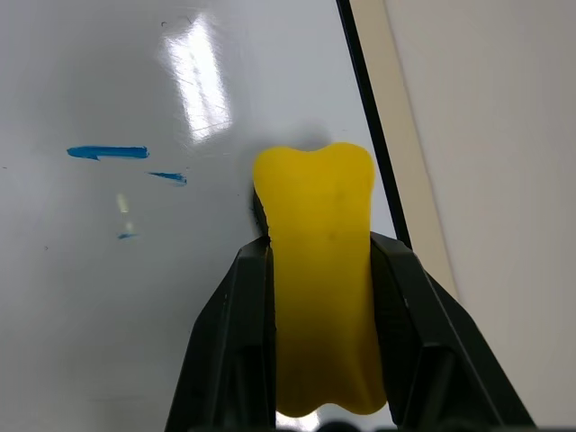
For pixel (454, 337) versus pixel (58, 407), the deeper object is pixel (58, 407).
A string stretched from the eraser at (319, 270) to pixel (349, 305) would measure 1.1 centimeters.
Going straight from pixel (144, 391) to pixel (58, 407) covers 2.1 centimeters.
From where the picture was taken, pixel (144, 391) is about 9.3 centimeters away.
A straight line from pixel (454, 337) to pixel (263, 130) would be 7.1 centimeters long.
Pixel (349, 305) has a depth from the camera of 8.3 centimeters.
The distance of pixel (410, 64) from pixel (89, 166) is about 10.4 centimeters.
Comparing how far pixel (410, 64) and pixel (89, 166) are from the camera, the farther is pixel (410, 64).
